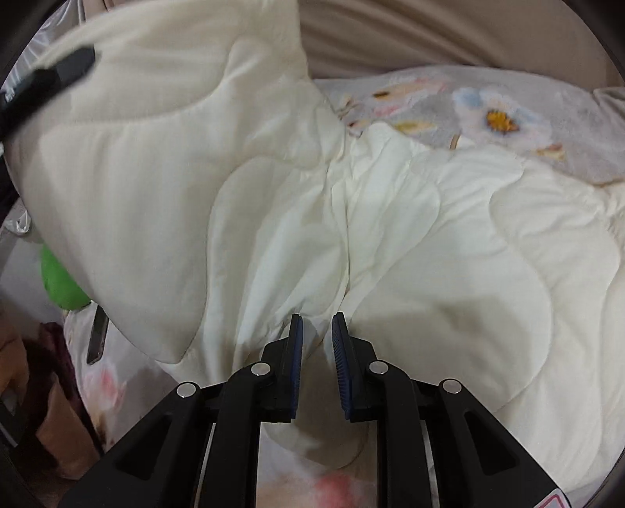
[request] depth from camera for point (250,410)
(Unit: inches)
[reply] That's 2.4 in.
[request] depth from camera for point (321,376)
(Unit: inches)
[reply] That's 5.1 in.
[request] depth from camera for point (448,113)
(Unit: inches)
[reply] That's 10.6 in.
